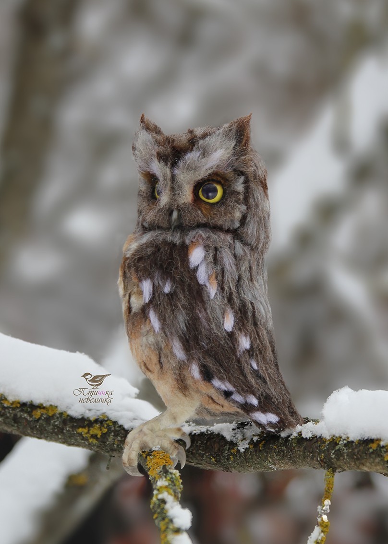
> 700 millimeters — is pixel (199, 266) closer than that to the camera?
yep
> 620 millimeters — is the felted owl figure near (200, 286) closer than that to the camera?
yep
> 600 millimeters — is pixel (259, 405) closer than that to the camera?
yep
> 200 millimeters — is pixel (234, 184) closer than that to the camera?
nope
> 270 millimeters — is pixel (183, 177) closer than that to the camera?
nope
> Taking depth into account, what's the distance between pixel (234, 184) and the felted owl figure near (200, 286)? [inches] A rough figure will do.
~2 inches
